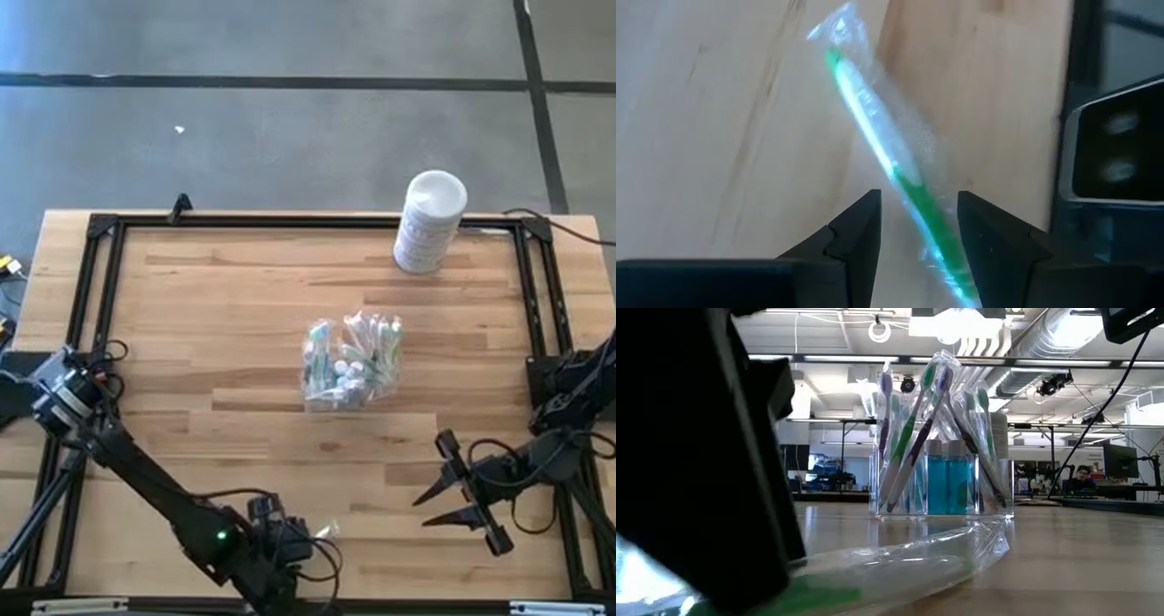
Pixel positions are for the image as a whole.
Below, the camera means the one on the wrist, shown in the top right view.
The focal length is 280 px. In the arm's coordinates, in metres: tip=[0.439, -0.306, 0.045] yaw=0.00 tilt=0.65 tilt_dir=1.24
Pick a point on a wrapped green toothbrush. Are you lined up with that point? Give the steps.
Wrapped green toothbrush: at (890, 167)
Going straight down, the gripper lands at: (917, 205)
Offset right in the image ≈ -0.011 m
Offset up in the image ≈ 0.014 m
Image right, in the arm's axes = (cos(yaw), sin(yaw)) = (cos(0.00), sin(0.00)) = (1.000, 0.000)
Image up, in the arm's axes = (-sin(yaw), cos(yaw)) = (0.000, 1.000)
Move = offset right × image right + offset up × image up = -0.011 × (1.000, 0.000) + 0.014 × (0.000, 1.000) = (-0.011, 0.014) m
Goal = tip + move = (0.439, -0.306) + (-0.011, 0.014) = (0.428, -0.292) m
Length of the move = √((-0.011)² + 0.014²) = 0.018 m
Lined up (within 0.02 m)? 0.018 < 0.02, so yes
